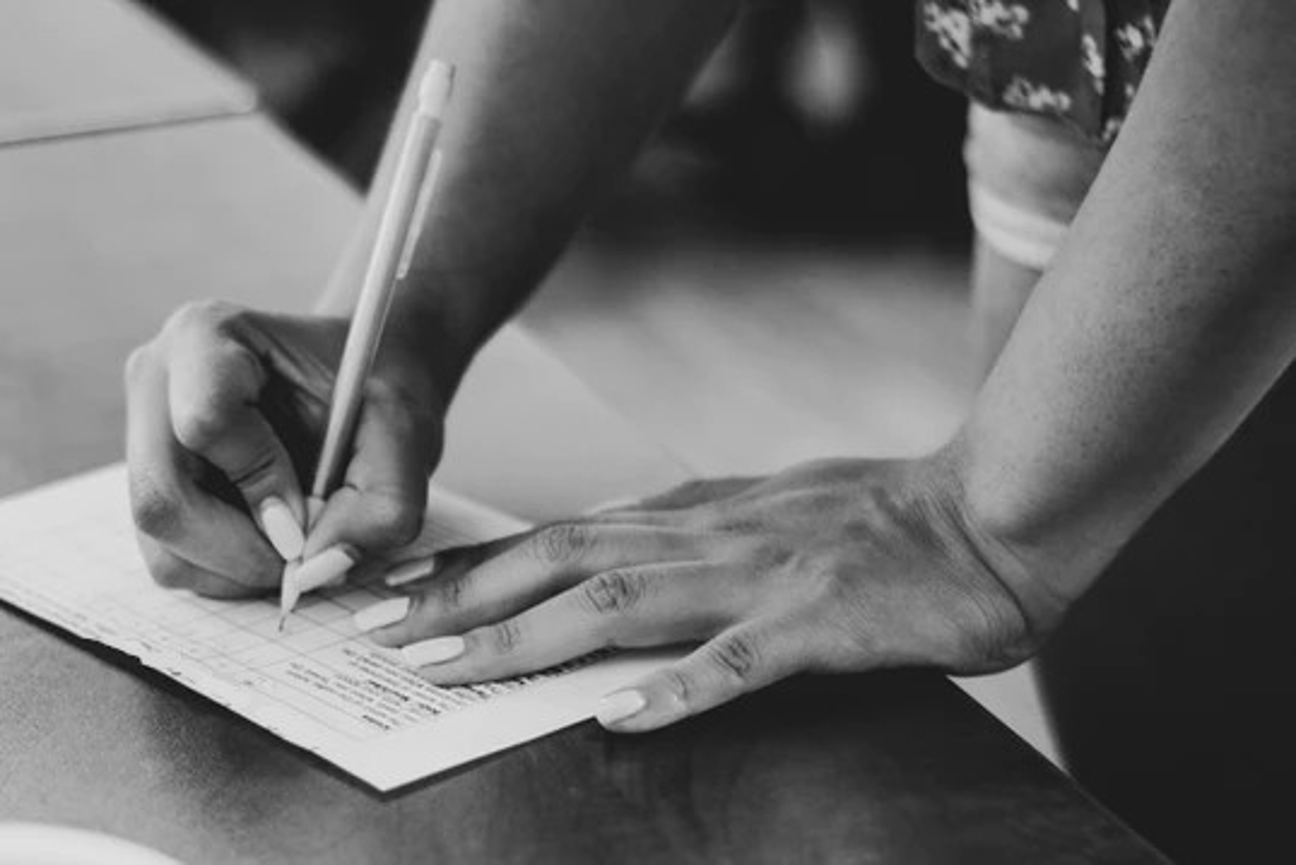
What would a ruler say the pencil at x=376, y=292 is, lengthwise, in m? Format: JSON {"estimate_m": 0.140}
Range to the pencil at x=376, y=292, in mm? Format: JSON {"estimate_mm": 709}
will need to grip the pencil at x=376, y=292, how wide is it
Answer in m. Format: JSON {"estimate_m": 0.007}
